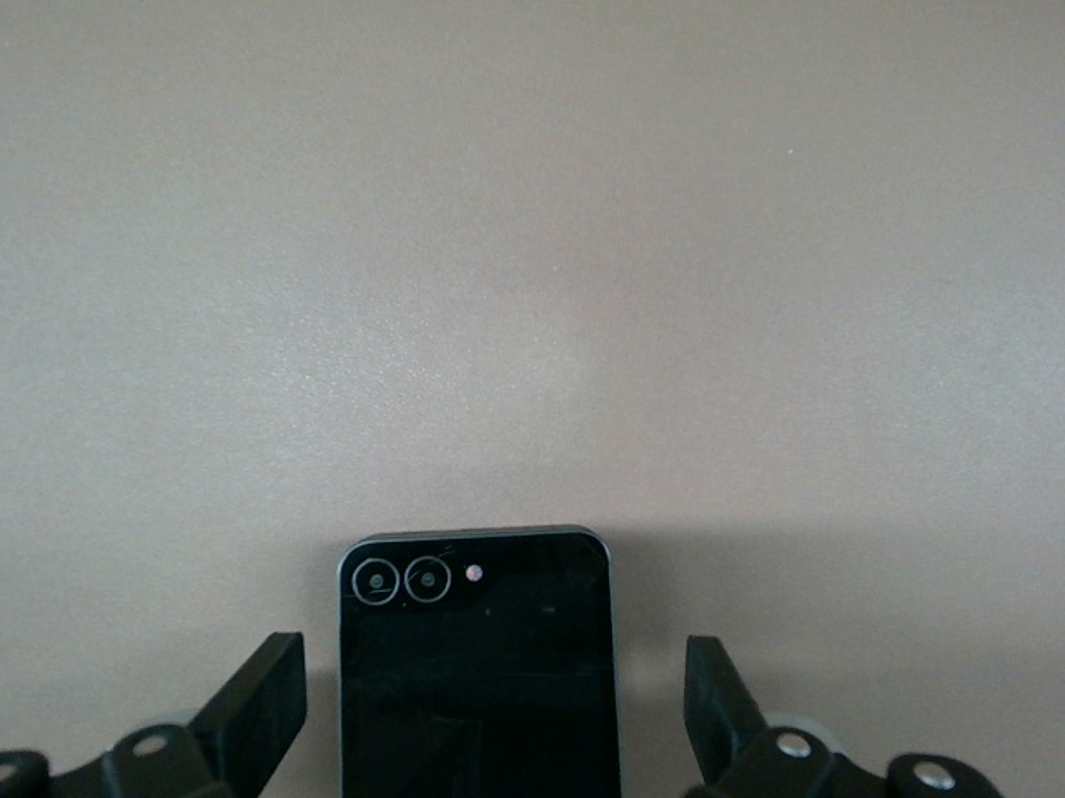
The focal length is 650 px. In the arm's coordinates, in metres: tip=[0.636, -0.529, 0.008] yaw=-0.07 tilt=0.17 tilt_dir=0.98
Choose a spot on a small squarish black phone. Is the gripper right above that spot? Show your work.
Small squarish black phone: pixel (481, 664)
Spot straight below the gripper: (497, 649)
Gap right in the image ≈ -0.004 m
Gap up in the image ≈ -0.001 m
Image right, in the arm's axes = (cos(yaw), sin(yaw)) = (cos(-0.07), sin(-0.07)) = (0.998, -0.070)
Image up, in the arm's axes = (-sin(yaw), cos(yaw)) = (0.070, 0.998)
Move = gap right · image right + gap up · image up = -0.004 · (0.998, -0.070) + (-0.001) · (0.070, 0.998) = (-0.004, -0.001) m
Goal = tip + move = (0.636, -0.529) + (-0.004, -0.001) = (0.632, -0.530) m
Length of the move = √((-0.004)² + (-0.001)²) = 0.004 m
Lined up (within 0.02 m)? 0.004 < 0.02, so yes
